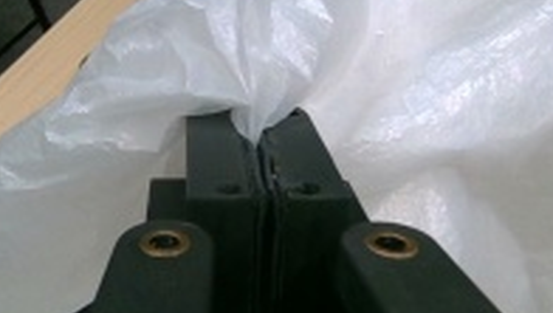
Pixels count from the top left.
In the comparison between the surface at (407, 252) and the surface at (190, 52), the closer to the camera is the surface at (407, 252).
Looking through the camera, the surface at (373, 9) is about 0.131 m away.
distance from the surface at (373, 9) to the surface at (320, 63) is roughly 0.024 m
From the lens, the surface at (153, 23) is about 0.111 m away.
